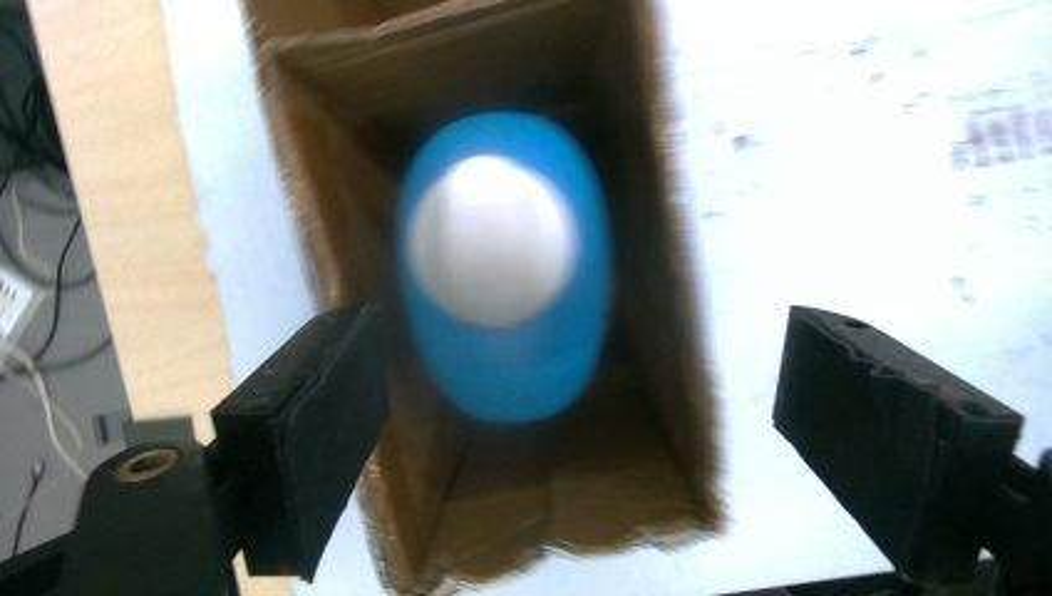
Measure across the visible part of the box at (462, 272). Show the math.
Real size ≈ 9.6 cm
Edge pixels: (324, 299), (679, 230)
Apparent size = √((679 − 324)² + (299 − 230)²) = 362 px
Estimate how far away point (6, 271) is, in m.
1.03
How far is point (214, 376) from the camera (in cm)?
33.7
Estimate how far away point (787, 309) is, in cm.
30.7
